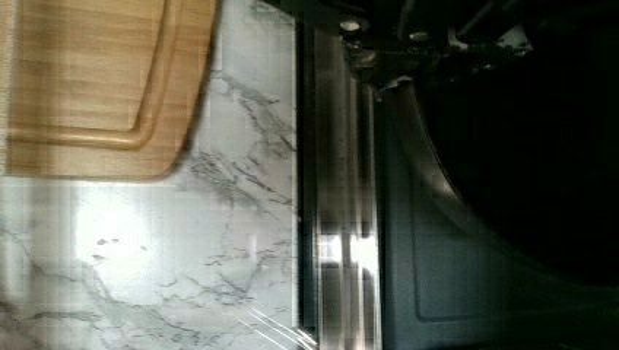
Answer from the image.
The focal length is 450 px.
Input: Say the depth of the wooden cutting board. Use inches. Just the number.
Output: 8.8
